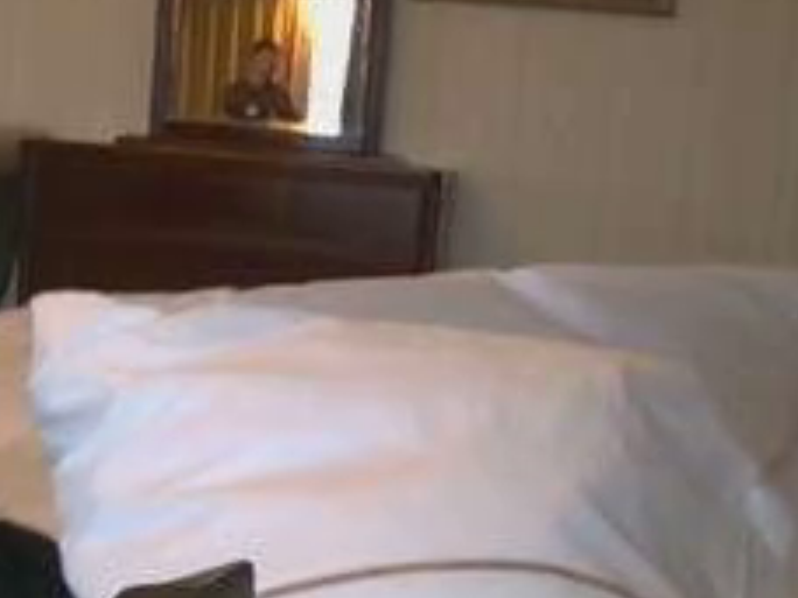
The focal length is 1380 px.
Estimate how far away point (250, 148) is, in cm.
404.4
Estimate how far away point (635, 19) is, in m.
3.999
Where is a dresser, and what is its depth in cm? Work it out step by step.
Position in the image: (134, 211)
Edge pixels: (26, 218), (442, 218)
Size in pixels = 442 - 26 = 416 px
Actual size ≈ 111.4 cm
Depth = focal length * actual size / size in pixels = 1380 * 111.4 / 416 = 369.5 cm
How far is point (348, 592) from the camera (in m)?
0.603
